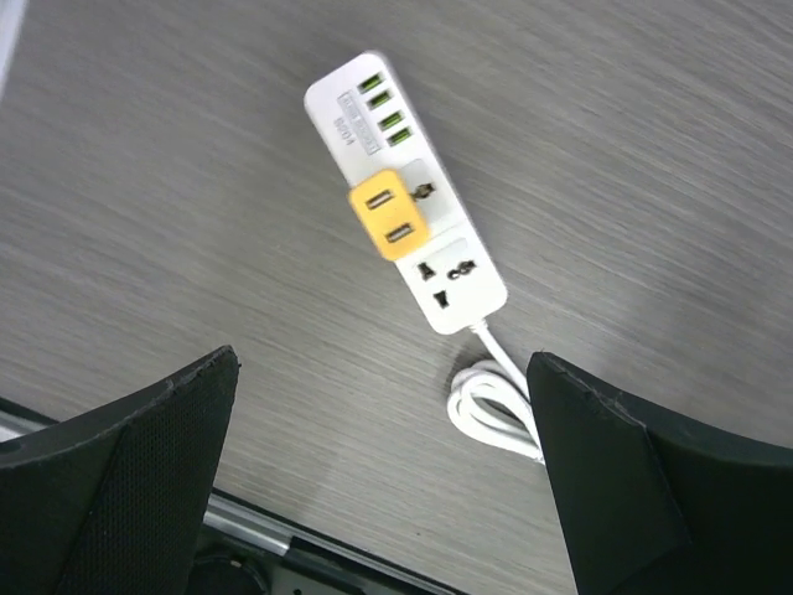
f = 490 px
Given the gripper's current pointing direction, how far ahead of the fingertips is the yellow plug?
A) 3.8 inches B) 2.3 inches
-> A
